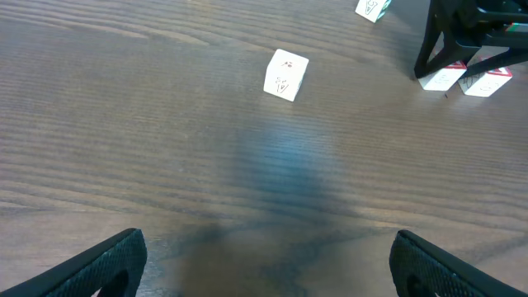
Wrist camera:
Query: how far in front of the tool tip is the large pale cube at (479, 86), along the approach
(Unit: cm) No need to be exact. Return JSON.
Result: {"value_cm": 21}
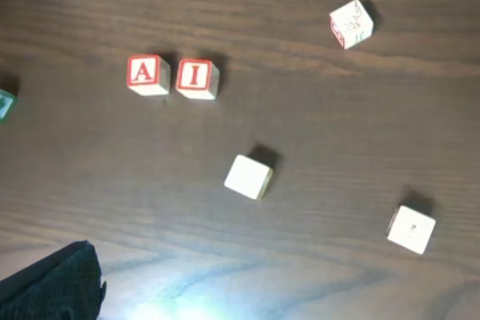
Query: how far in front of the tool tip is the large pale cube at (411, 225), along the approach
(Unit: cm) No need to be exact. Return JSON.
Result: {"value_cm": 22}
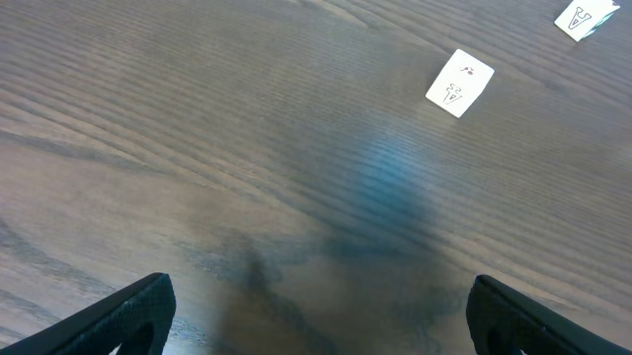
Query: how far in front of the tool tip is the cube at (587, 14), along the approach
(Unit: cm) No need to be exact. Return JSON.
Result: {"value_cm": 26}
